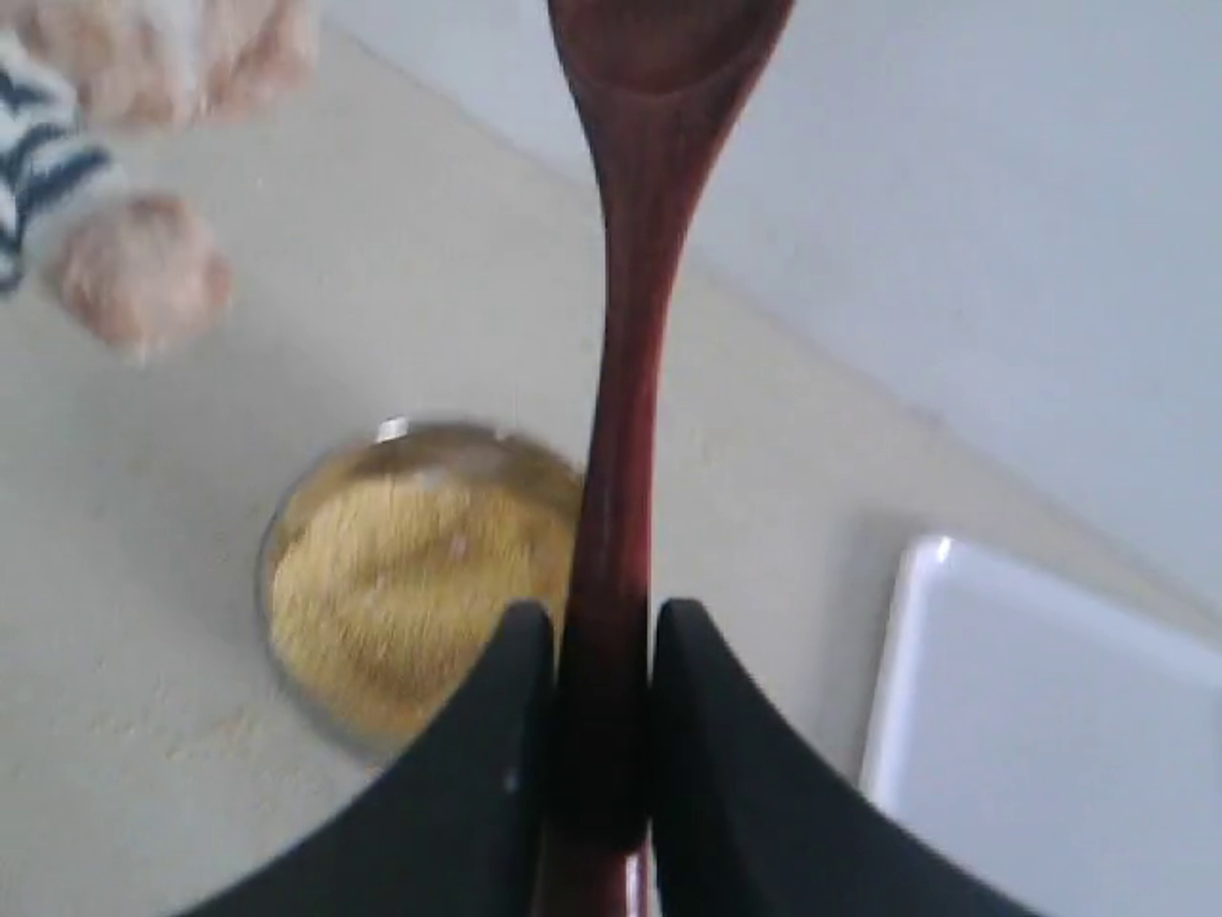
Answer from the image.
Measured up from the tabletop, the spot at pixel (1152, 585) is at 0.0 in.
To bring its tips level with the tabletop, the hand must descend 10.1 in.
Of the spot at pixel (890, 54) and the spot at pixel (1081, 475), the spot at pixel (1081, 475) is lower.
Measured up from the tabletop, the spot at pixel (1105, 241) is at 5.6 in.
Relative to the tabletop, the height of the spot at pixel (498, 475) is 1.9 in.
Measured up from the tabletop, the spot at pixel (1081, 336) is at 3.7 in.
